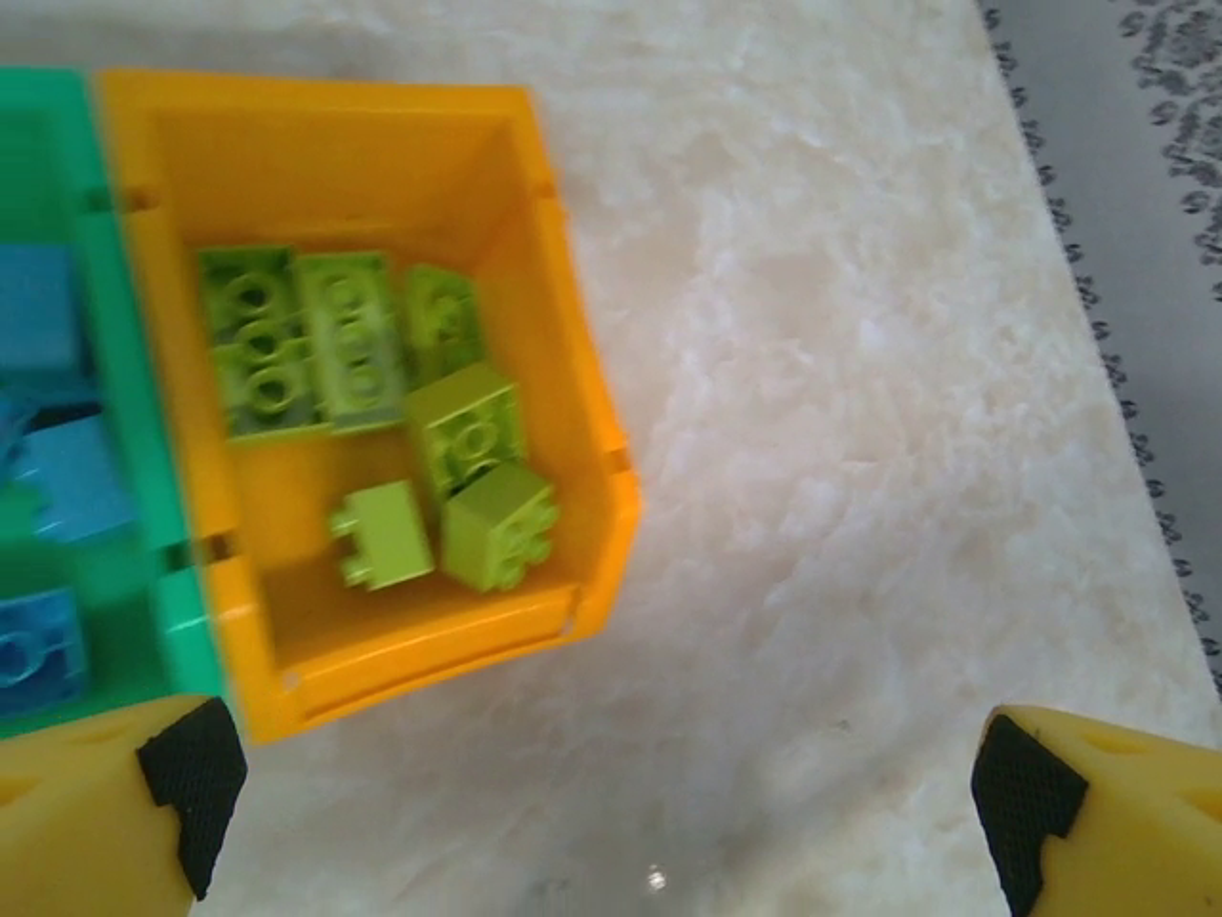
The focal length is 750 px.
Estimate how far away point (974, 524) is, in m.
0.404
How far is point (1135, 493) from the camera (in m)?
0.470
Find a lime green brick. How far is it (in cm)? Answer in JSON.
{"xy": [499, 524], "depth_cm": 23.3}
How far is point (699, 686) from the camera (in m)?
0.318
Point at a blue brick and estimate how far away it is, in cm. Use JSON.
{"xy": [44, 663], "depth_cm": 20.9}
